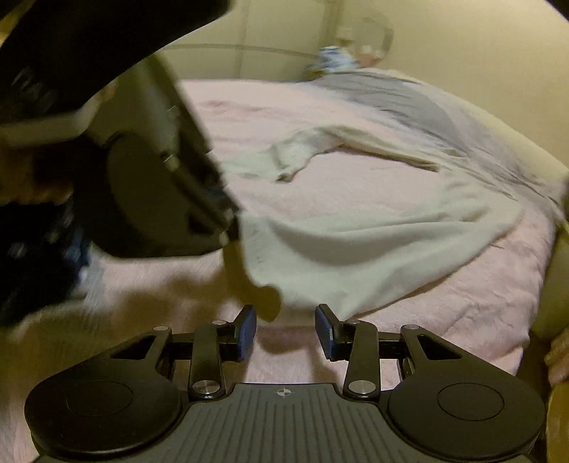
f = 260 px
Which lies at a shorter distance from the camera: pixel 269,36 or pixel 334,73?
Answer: pixel 334,73
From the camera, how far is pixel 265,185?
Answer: 0.35 metres
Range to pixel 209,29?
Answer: 1.41 metres
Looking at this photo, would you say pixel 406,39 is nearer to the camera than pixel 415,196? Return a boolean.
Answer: false
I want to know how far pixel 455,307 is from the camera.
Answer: 0.20 metres
